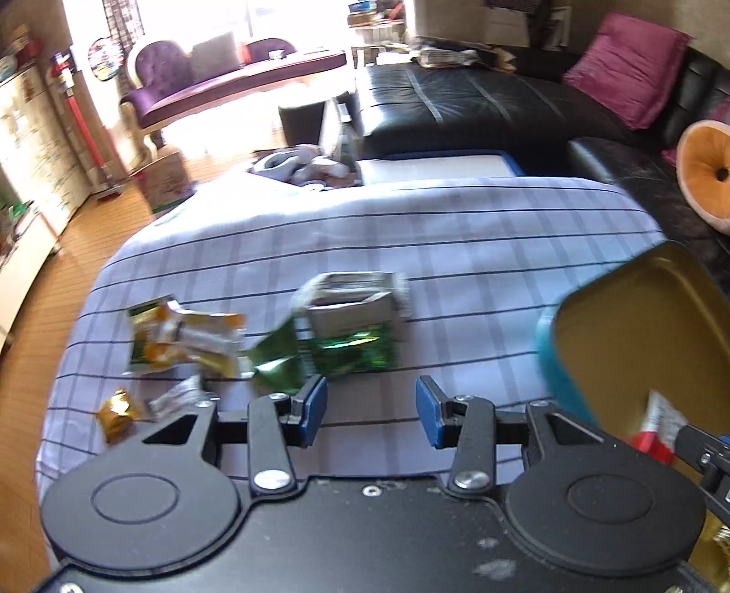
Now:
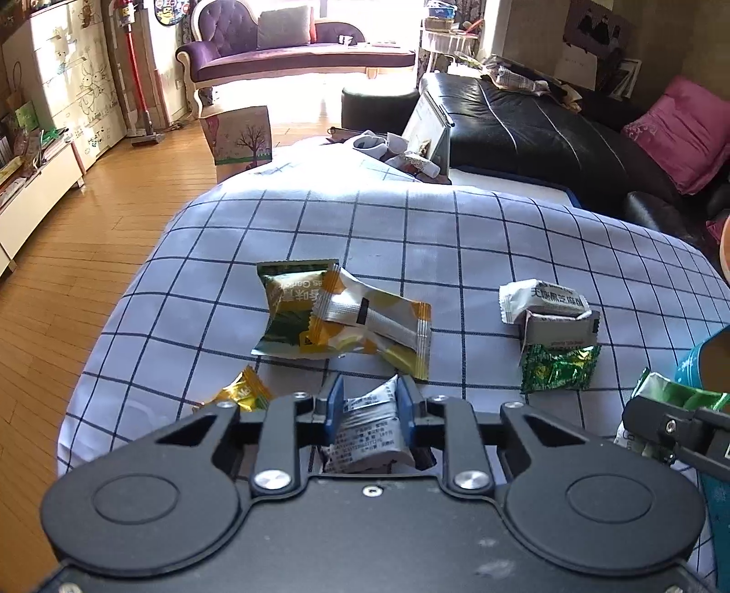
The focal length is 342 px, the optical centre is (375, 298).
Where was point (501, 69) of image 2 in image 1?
[425, 48]
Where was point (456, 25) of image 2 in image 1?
[379, 15]
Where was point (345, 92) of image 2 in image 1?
[280, 108]
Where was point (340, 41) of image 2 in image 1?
[271, 57]
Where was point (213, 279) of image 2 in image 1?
[110, 325]
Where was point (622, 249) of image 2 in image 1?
[474, 209]
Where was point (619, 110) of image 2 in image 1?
[557, 60]
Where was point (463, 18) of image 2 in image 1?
[385, 7]
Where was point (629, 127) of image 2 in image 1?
[568, 74]
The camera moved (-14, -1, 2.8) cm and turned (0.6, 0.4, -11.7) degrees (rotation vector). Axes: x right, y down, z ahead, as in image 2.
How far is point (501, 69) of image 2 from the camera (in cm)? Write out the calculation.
Same point in image 1: (425, 48)
Lens distortion: too large to triangulate
Estimated depth ≈ 130.2 cm
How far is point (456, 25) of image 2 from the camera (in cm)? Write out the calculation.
Same point in image 1: (379, 15)
Lens distortion: too large to triangulate
Estimated depth ≈ 165.0 cm
